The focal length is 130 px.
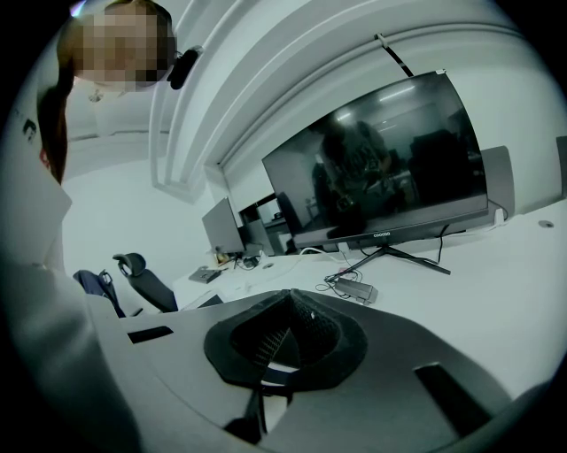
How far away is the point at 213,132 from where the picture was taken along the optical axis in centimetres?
98.5

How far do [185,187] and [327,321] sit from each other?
7.692ft

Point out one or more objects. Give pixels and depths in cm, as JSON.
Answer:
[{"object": "large monitor", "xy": [390, 168], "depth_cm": 25.5}]

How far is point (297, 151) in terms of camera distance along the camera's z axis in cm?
37.6

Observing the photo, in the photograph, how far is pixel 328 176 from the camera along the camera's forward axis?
35.1cm

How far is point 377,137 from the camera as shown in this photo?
9.64 inches

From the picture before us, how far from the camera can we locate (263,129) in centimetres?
90.0

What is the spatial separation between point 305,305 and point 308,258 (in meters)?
0.553

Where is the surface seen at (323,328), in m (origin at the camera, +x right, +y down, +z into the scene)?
(0.021, 0.061, 0.066)

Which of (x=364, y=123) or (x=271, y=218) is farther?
(x=271, y=218)

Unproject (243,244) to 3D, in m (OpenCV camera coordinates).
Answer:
(-0.279, 0.120, 0.807)

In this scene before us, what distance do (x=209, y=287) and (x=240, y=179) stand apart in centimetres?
99.6

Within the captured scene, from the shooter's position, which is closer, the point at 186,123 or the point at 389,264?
the point at 389,264

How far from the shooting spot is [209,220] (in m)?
1.022

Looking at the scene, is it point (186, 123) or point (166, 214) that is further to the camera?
point (166, 214)

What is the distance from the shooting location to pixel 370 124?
24.2cm

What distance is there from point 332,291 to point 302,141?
17.46 inches

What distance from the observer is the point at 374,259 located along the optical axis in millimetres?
391
